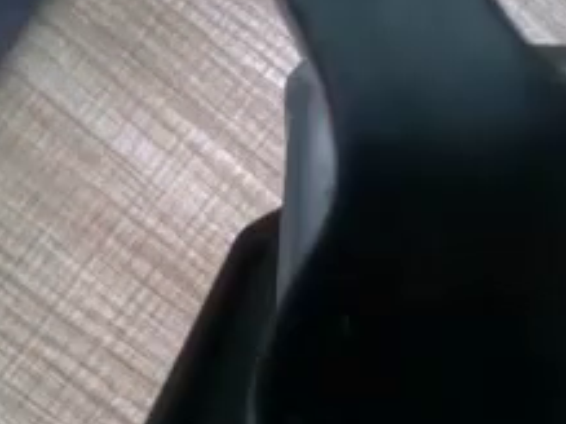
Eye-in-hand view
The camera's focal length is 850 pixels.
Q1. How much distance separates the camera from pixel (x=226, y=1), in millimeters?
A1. 172 mm, roughly.

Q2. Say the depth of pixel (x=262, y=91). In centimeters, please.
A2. Roughly 17.2 cm.

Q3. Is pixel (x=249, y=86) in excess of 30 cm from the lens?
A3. no

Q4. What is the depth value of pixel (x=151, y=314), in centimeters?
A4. That's 17.1 cm.

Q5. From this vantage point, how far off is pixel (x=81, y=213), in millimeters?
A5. Looks like 170 mm.

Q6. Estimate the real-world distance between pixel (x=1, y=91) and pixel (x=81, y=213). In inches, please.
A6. Roughly 1.1 in.

